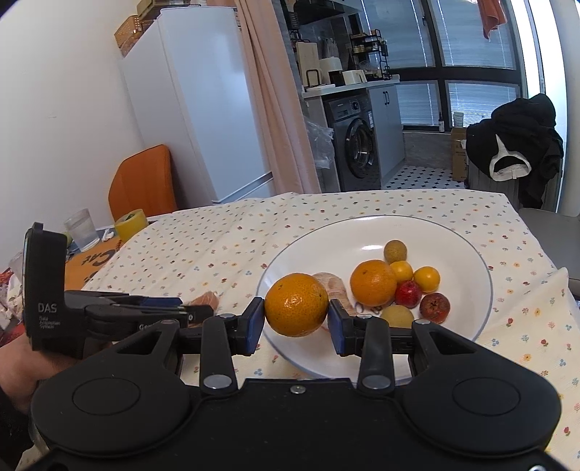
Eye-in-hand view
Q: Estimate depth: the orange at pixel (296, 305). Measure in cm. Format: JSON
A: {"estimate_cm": 12.6}
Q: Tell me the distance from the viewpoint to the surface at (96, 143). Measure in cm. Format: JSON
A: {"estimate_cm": 100.8}
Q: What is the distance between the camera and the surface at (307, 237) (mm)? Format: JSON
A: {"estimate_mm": 298}
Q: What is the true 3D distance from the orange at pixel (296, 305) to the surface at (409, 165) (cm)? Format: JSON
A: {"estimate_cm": 273.4}
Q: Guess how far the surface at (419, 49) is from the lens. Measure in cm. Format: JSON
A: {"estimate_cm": 189.6}
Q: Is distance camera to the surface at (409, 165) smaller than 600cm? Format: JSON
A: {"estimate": true}
